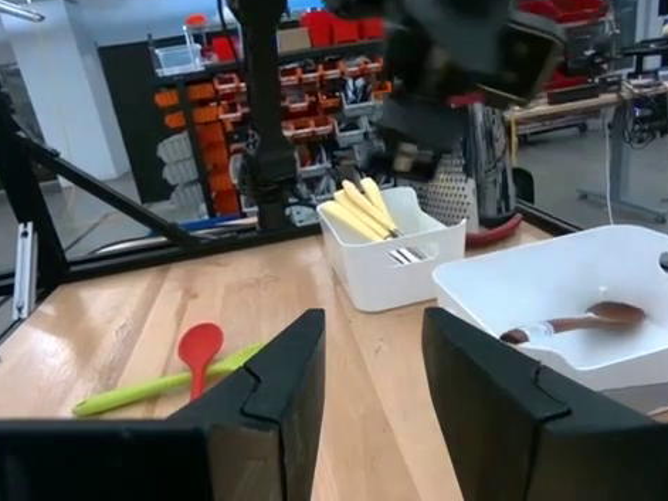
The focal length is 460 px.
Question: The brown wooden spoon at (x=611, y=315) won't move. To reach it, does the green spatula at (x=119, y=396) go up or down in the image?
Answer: Up

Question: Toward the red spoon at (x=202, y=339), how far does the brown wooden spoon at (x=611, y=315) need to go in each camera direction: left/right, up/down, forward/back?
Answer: Left by 0.367 m, down by 0.031 m and forward by 0.053 m

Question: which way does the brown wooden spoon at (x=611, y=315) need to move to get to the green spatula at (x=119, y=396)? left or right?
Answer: Left

